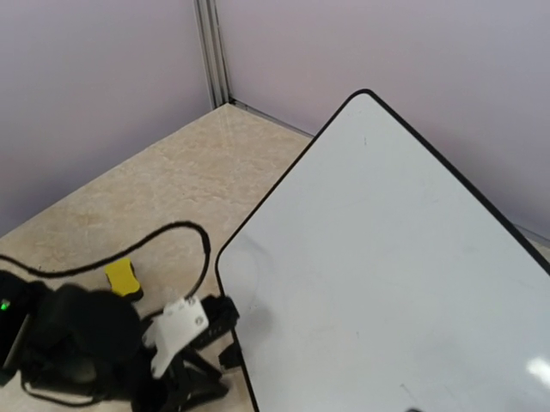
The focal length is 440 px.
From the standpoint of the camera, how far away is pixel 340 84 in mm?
739

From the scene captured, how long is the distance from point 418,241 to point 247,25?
634 millimetres

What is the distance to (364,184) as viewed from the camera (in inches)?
16.23

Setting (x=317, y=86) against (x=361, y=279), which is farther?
(x=317, y=86)

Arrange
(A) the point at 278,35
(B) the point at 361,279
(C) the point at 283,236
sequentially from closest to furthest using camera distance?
1. (B) the point at 361,279
2. (C) the point at 283,236
3. (A) the point at 278,35

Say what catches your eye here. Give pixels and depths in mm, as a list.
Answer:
- board [395,257]: 354 mm

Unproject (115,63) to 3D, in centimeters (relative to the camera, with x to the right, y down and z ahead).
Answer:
(-28.9, -26.4, 76.8)

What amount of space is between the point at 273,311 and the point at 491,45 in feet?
1.420

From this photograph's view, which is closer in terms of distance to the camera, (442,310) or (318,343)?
(442,310)

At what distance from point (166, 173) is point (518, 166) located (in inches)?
22.78

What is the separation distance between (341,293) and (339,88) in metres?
0.461

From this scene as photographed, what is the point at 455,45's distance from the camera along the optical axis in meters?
0.553

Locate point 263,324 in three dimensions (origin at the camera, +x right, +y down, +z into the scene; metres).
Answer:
(-0.008, 0.126, 0.457)

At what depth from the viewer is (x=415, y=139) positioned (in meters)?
0.381

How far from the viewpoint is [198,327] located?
37.7 centimetres

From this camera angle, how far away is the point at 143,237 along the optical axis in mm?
657

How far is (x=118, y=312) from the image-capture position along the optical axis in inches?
12.33

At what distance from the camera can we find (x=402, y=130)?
0.397 m
